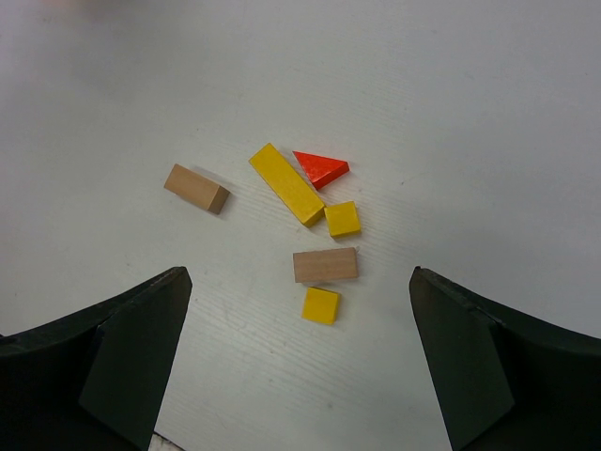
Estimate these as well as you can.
<question>Suppose a gust pushed the separate tan block located at (208, 194) rightward in the camera's view. Would that bring it nearer to the yellow cube located at (343, 216) side to side?</question>
<answer>yes</answer>
<question>If you cut out the red triangular wooden block located at (322, 169) and the separate tan block located at (208, 194) and pasted them in a row reversing their left-to-right order, which would be leftmost, the red triangular wooden block located at (322, 169) or the separate tan block located at (208, 194)?</question>
<answer>the red triangular wooden block</answer>
